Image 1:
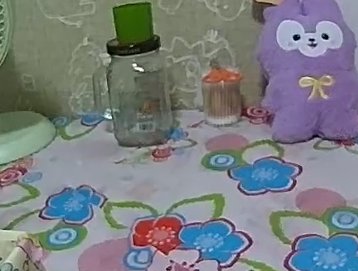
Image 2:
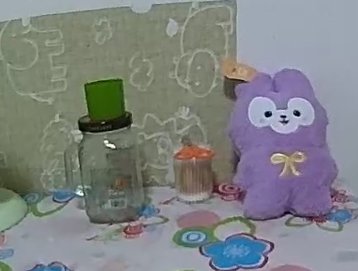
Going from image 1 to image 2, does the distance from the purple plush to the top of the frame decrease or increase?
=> Increase.
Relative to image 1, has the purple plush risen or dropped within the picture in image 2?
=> Dropped.
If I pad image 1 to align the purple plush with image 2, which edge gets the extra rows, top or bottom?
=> Top.
